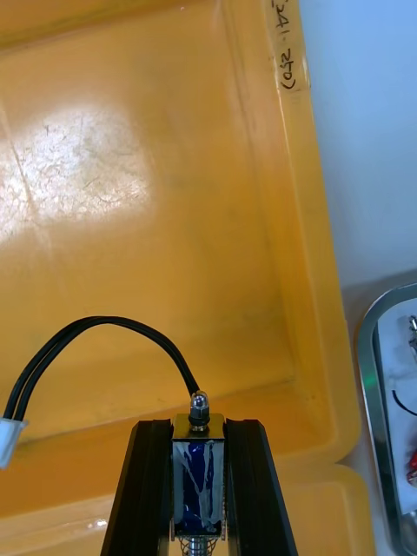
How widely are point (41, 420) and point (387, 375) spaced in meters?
0.28

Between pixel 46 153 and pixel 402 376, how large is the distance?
310mm

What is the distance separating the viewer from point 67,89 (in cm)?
21.2

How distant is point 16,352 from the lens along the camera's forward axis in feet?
0.84

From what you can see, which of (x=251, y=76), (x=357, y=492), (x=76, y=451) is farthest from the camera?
(x=76, y=451)

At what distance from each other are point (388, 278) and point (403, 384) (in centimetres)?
9.1

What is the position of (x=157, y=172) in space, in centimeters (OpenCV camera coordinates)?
(-2.8, -6.4, 22.6)

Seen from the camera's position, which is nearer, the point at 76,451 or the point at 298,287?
the point at 298,287

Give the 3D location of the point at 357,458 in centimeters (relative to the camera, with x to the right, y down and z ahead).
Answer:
(13.1, 15.7, 28.1)

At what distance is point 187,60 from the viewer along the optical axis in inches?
8.25

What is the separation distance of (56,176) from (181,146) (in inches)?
3.35

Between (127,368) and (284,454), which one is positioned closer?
(284,454)

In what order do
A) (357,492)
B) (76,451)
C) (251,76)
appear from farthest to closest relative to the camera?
1. (76,451)
2. (357,492)
3. (251,76)

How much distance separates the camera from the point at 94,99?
0.701ft

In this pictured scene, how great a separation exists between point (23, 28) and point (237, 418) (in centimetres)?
28.5

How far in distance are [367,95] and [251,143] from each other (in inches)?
3.22

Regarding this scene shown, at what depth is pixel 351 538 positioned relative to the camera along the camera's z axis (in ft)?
0.74

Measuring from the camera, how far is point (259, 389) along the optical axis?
26.7cm

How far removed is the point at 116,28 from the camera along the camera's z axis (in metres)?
0.20

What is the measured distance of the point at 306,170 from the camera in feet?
0.54

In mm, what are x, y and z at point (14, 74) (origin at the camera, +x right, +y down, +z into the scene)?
(-115, -121, 208)

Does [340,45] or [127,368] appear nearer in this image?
[340,45]

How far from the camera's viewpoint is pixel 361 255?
9.71 inches
